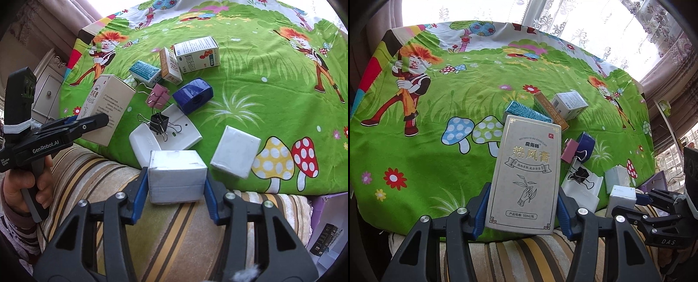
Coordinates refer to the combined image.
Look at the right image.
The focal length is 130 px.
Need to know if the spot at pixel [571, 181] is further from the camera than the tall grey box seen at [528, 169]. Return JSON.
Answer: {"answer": true}
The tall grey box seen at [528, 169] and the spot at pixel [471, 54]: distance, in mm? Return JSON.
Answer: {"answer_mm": 363}
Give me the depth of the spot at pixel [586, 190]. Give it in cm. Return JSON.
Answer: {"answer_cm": 16.4}
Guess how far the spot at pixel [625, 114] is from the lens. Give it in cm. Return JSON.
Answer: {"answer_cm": 37.7}
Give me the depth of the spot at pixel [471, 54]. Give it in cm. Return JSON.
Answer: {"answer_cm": 28.3}
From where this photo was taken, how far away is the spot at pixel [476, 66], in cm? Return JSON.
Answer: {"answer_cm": 25.7}
